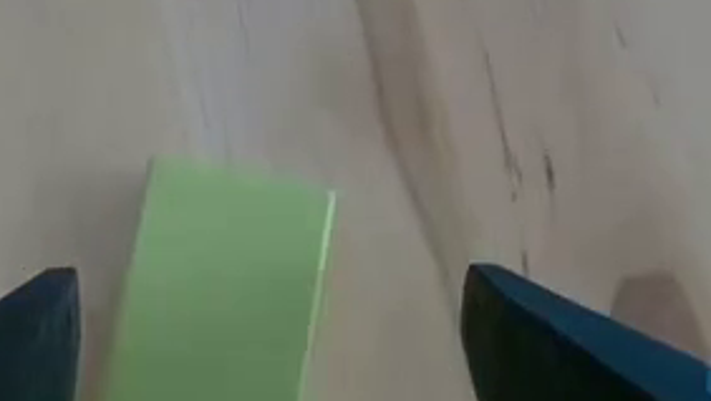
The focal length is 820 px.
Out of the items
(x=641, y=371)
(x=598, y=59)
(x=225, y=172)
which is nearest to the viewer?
(x=641, y=371)

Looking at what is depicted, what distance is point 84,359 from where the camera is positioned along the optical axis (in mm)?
133

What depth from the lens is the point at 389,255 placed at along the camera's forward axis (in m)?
0.143

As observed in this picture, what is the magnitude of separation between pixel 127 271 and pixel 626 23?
9.8 cm

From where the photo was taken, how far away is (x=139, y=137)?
0.140 m

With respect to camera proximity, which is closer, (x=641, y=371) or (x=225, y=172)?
(x=641, y=371)

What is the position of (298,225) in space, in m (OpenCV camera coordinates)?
(-0.009, 0.004, 0.130)

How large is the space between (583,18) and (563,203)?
34 mm

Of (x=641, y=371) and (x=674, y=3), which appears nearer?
(x=641, y=371)

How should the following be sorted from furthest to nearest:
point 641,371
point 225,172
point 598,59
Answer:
point 598,59 → point 225,172 → point 641,371

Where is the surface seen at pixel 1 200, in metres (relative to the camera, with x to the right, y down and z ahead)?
(-0.062, 0.000, 0.135)

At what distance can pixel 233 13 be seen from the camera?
0.476 feet

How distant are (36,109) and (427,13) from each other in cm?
7.2

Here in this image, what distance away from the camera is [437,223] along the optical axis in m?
0.145

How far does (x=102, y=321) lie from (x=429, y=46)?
75 mm

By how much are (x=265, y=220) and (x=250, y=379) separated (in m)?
0.025

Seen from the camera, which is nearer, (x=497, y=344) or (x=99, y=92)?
(x=497, y=344)

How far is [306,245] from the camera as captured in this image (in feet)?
0.423

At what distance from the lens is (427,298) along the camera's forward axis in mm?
143

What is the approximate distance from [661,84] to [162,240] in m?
0.091

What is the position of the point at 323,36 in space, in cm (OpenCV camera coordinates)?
(-0.6, -2.9, 14.7)

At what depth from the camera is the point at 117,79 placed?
0.141 meters

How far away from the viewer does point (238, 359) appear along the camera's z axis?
0.125m
